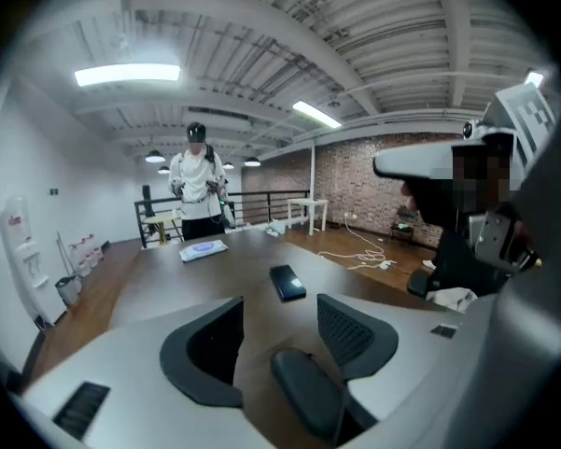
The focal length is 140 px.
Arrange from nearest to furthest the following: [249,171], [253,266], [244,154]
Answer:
[253,266]
[244,154]
[249,171]

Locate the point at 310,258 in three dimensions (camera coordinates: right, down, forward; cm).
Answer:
(13.3, 15.0, 61.1)

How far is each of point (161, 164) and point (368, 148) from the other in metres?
7.193

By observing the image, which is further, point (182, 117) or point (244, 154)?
point (244, 154)

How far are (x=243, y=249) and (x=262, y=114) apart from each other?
3.204 meters

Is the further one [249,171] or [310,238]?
[249,171]

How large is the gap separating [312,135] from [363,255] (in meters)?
3.427

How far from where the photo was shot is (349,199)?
11.446ft

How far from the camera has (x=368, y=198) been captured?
10.202 feet

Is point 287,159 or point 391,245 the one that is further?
point 287,159

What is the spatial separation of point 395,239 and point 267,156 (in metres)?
5.401

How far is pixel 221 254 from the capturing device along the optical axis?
0.632m

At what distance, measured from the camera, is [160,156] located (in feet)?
8.744

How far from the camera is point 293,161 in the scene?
4704 mm

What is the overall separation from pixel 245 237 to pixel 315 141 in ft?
13.764

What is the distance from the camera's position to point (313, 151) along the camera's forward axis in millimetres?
3908

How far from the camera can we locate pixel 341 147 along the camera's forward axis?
3.355m

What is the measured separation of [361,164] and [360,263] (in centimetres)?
248.9

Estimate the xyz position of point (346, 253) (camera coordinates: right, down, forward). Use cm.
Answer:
(114.9, 50.5, 229.2)

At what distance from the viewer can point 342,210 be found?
3.705m

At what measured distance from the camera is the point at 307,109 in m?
1.920

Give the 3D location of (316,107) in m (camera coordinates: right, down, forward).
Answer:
(0.609, -1.939, 1.900)

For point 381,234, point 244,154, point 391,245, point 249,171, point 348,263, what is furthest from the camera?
point 249,171
